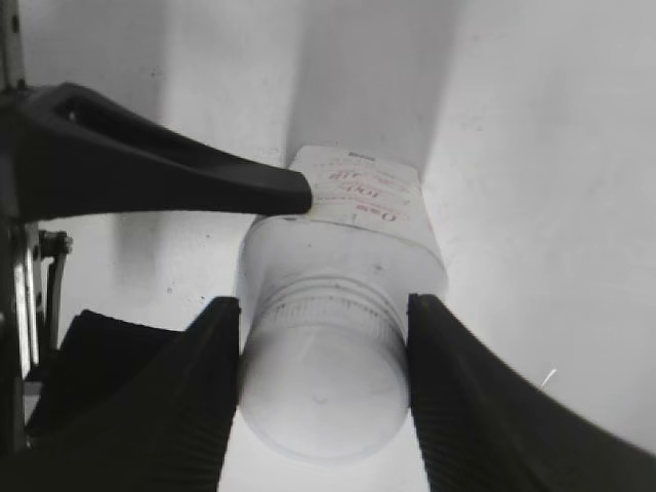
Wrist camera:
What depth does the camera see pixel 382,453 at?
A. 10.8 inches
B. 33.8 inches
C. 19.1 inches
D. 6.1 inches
A
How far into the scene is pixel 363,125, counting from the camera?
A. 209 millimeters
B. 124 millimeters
A
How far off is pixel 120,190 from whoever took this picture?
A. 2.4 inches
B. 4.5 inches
B
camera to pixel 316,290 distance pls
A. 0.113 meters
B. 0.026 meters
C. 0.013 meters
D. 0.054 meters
A
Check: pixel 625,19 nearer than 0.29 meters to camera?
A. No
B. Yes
B
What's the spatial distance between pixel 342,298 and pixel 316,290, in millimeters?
7 millimeters
